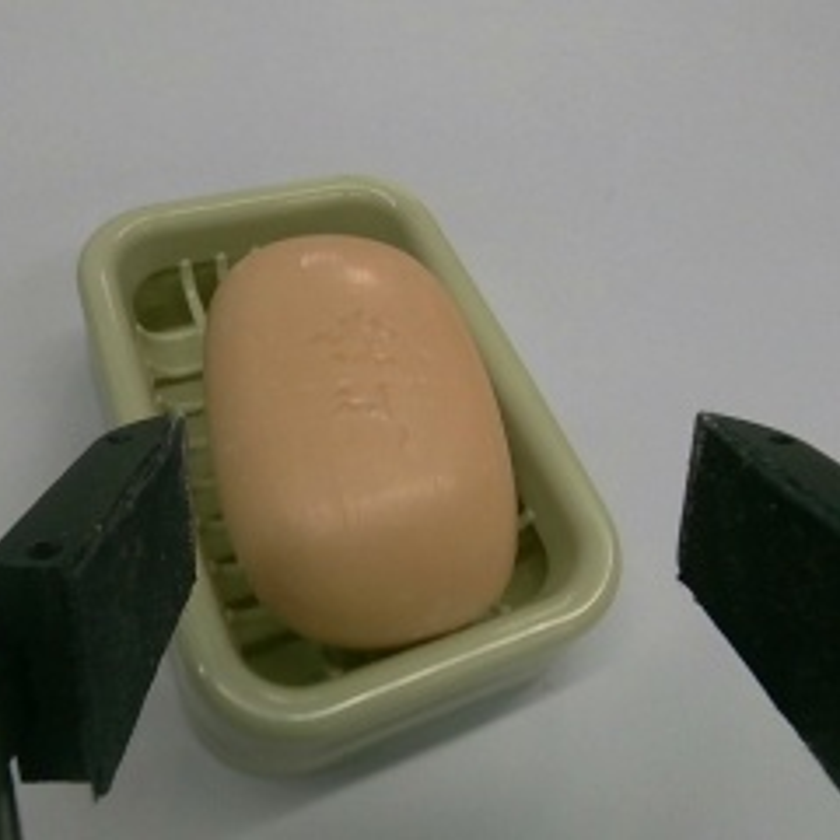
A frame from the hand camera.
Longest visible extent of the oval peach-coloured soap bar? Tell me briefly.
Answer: Around 8.4cm, longest side.
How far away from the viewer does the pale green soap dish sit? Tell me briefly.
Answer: I'd estimate 12.4cm.
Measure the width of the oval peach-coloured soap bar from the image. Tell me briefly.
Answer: 5.5cm
